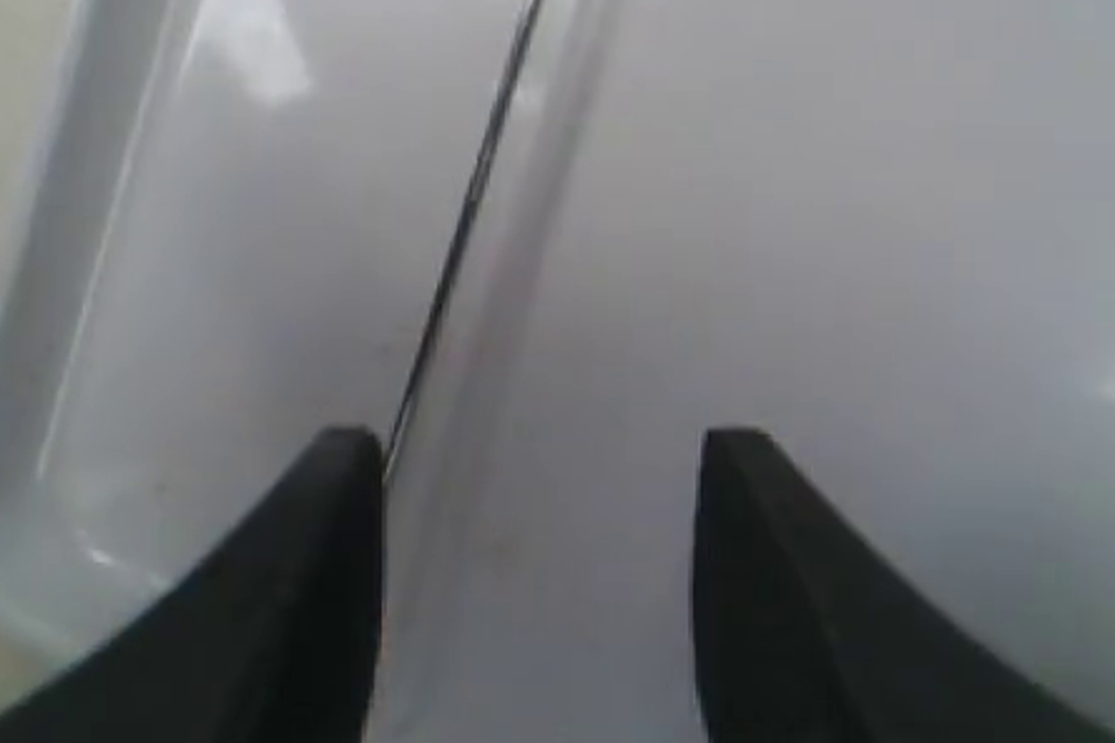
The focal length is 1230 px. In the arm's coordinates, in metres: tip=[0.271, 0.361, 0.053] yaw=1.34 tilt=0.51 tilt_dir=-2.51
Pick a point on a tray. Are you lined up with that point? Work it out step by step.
Tray: at (935, 166)
Where the gripper would land: (702, 406)
Offset right in the image: about 0.030 m
Offset up in the image: about 0.034 m
Image right, in the arm's axes = (cos(yaw), sin(yaw)) = (cos(1.34), sin(1.34)) = (0.229, 0.973)
Image up, in the arm's axes = (-sin(yaw), cos(yaw)) = (-0.973, 0.229)
Move = offset right * image right + offset up * image up = 0.030 * (0.229, 0.973) + 0.034 * (-0.973, 0.229) = (-0.026, 0.037) m
Goal = tip + move = (0.271, 0.361) + (-0.026, 0.037) = (0.245, 0.398) m
Length of the move = sqrt((-0.026)^2 + 0.037^2) = 0.045 m
Lined up (within 0.02 m)? 0.045 >= 0.02, so no
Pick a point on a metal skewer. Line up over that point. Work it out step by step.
Metal skewer: at (415, 380)
Where the gripper would land: (702, 406)
Offset right in the image: about -0.045 m
Offset up in the image: about 0.000 m
Image right, in the arm's axes = (cos(yaw), sin(yaw)) = (cos(1.34), sin(1.34)) = (0.229, 0.973)
Image up, in the arm's axes = (-sin(yaw), cos(yaw)) = (-0.973, 0.229)
Move = offset right * image right + offset up * image up = -0.045 * (0.229, 0.973) + 0.000 * (-0.973, 0.229) = (-0.010, -0.044) m
Goal = tip + move = (0.271, 0.361) + (-0.010, -0.044) = (0.261, 0.317) m
Length of the move = sqrt((-0.010)^2 + (-0.044)^2) = 0.045 m
Lined up to begin with (within 0.02 m)? 0.045 >= 0.02, so no
